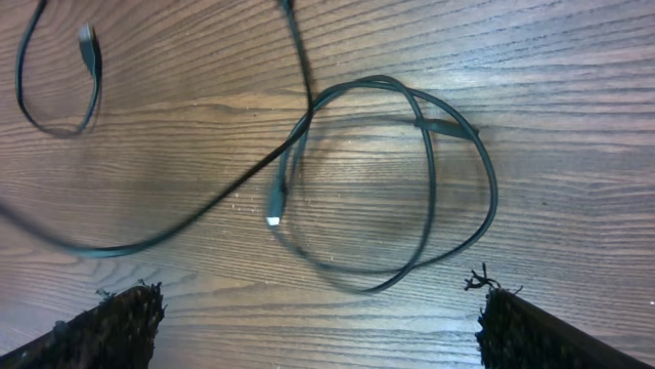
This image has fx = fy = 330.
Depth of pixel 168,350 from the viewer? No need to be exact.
36 centimeters

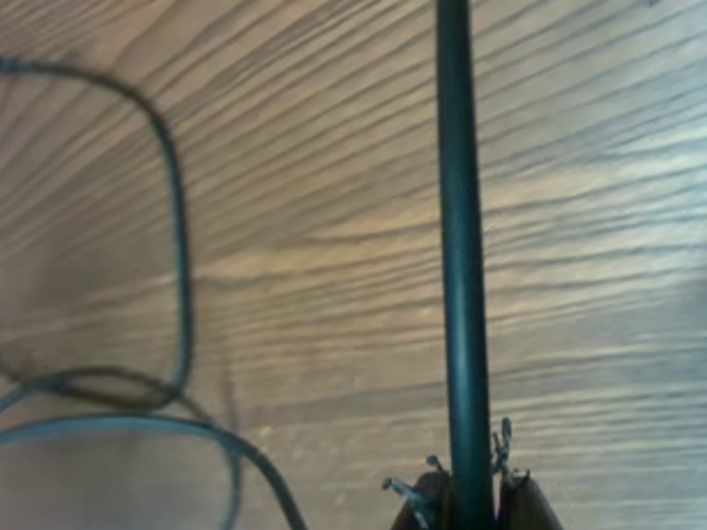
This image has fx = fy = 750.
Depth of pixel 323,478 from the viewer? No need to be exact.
36 centimeters

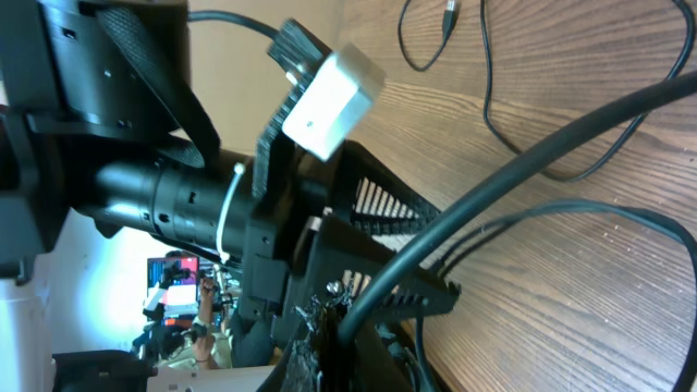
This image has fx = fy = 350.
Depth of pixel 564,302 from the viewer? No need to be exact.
33 centimeters

